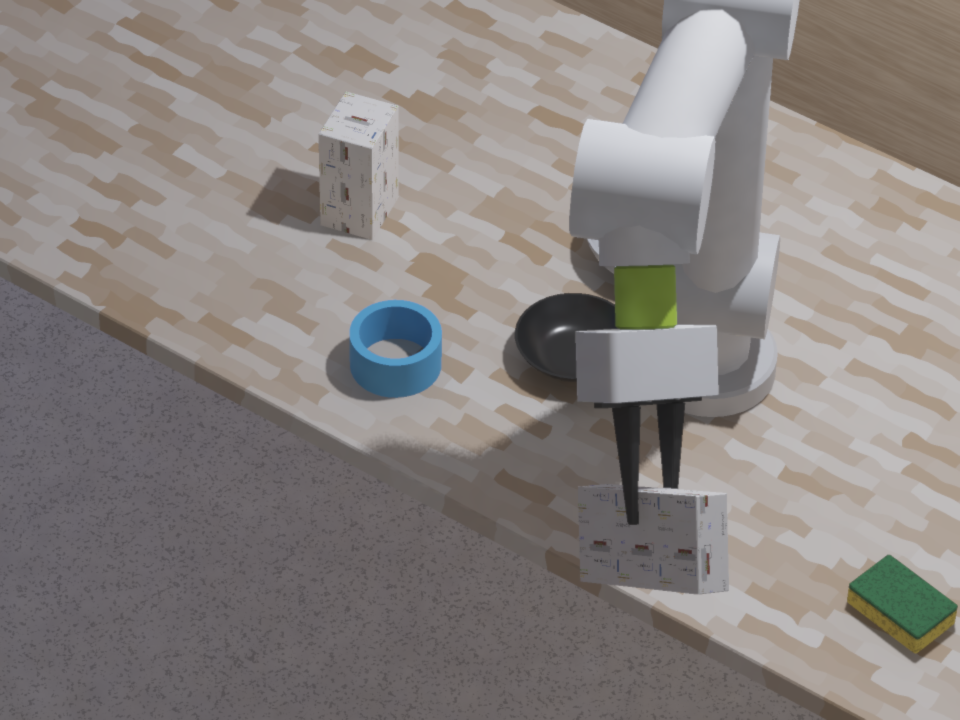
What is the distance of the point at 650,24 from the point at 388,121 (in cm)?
70.1

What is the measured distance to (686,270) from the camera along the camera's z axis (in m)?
3.582

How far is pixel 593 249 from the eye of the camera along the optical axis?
3.794 meters

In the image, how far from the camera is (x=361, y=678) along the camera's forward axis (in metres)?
4.495

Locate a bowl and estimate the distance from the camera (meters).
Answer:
(557, 328), 3.764 meters

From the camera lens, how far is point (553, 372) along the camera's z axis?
3.720 m

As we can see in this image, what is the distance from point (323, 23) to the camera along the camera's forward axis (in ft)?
13.495

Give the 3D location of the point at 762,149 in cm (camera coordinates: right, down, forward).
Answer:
(27.1, -20.2, 342.9)

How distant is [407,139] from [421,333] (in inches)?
12.75

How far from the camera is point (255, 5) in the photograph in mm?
4134

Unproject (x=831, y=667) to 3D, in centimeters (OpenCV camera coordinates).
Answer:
(34.0, 29.8, 345.6)

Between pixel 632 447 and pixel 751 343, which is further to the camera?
pixel 751 343

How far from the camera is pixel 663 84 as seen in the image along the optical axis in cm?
321.0

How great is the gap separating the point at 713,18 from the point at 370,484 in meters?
1.616

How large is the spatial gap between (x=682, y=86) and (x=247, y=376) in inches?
28.17

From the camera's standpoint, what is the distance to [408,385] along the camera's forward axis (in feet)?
12.104

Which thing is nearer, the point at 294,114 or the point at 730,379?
the point at 730,379

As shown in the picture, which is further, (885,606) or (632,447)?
(885,606)
